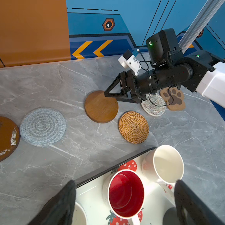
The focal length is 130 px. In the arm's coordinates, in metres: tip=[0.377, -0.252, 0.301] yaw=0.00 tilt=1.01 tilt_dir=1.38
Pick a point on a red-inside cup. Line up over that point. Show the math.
Red-inside cup: at (125, 194)
Going straight down, the gripper lands at: (91, 191)
Offset right in the image ~ 0.088 m
Offset up in the image ~ -0.006 m
Image right, in the arm's axes = (cos(yaw), sin(yaw)) = (cos(0.00), sin(0.00)) = (1.000, 0.000)
Image up, in the arm's axes = (-sin(yaw), cos(yaw)) = (0.000, 1.000)
Move = offset right * image right + offset up * image up = 0.088 * (1.000, 0.000) + (-0.006) * (0.000, 1.000) = (0.088, -0.006) m
New position = tip + move = (0.377, -0.252) + (0.088, -0.006) = (0.465, -0.258) m
Distance to move = sqrt(0.088**2 + (-0.006)**2) = 0.088 m
Lined up to begin with (within 0.02 m)? 0.088 >= 0.02, so no
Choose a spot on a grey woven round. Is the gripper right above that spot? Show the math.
Grey woven round: at (42, 126)
Going straight down, the gripper lands at: (91, 191)
Offset right in the image ~ -0.145 m
Offset up in the image ~ 0.144 m
Image right, in the arm's axes = (cos(yaw), sin(yaw)) = (cos(0.00), sin(0.00)) = (1.000, 0.000)
Image up, in the arm's axes = (-sin(yaw), cos(yaw)) = (0.000, 1.000)
Move = offset right * image right + offset up * image up = -0.145 * (1.000, 0.000) + 0.144 * (0.000, 1.000) = (-0.145, 0.144) m
New position = tip + move = (0.377, -0.252) + (-0.145, 0.144) = (0.232, -0.108) m
Distance to move = sqrt((-0.145)**2 + 0.144**2) = 0.204 m
Lined up (within 0.02 m)? 0.204 >= 0.02, so no
